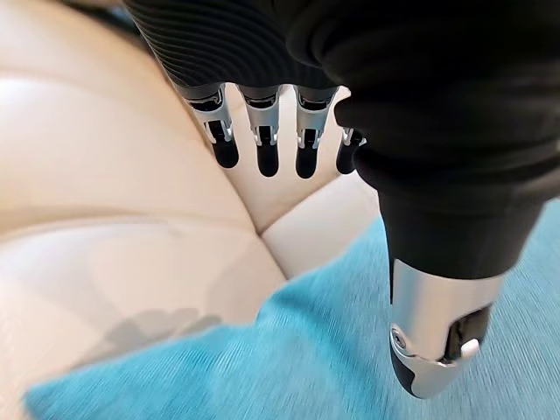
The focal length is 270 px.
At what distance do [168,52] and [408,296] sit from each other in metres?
0.094

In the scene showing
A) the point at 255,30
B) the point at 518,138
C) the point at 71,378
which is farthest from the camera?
the point at 71,378

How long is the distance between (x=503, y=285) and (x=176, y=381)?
6.38 inches

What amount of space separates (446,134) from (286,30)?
39 millimetres

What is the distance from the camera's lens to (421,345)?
7.1 cm

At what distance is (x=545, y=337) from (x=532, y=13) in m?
0.142

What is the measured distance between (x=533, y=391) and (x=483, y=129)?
0.422 feet

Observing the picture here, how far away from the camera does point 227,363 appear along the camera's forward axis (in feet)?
0.418

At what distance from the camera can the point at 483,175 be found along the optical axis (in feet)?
0.153

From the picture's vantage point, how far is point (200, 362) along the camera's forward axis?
0.128 m

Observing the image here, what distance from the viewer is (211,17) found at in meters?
0.065

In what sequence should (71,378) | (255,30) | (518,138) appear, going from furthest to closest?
(71,378) → (255,30) → (518,138)

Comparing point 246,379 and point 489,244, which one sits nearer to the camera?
point 489,244

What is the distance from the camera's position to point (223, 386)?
4.72 inches

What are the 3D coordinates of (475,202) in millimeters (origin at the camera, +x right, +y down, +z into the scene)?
(33, -4, 48)

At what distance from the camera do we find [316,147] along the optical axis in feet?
0.577

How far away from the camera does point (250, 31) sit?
2.68 inches

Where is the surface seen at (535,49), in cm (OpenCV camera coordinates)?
(3.5, -2.4, 3.7)

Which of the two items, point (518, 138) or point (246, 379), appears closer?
point (518, 138)

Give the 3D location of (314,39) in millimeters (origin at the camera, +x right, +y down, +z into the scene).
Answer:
(6, -36, 53)

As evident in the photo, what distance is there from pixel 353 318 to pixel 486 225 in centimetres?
10.2

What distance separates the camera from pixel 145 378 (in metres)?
0.121

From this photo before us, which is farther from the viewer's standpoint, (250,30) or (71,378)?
(71,378)
